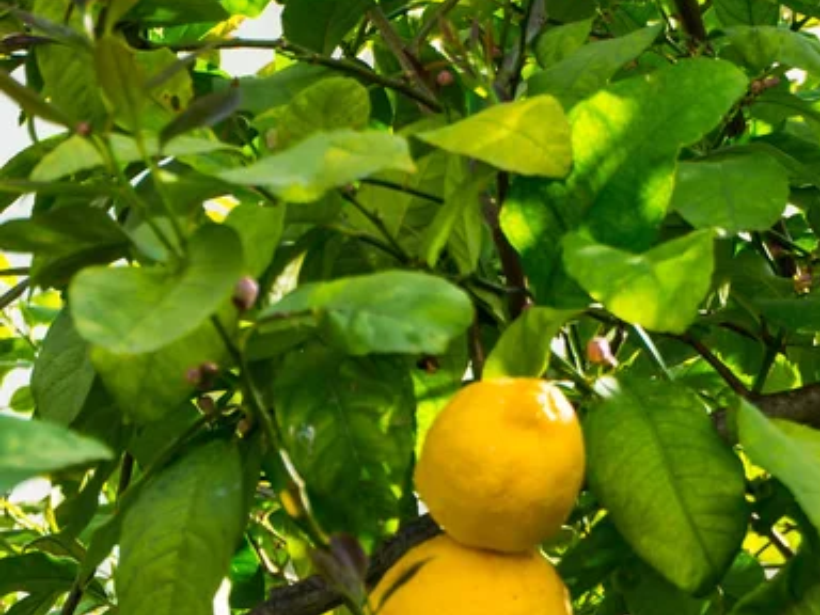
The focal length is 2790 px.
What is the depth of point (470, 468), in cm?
93.3
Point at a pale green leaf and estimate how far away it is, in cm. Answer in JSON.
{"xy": [667, 479], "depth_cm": 94.2}
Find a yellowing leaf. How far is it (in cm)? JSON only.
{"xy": [513, 137], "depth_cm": 89.6}
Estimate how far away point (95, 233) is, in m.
0.924
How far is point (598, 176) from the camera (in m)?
0.999
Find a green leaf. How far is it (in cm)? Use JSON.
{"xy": [176, 575], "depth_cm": 90.7}
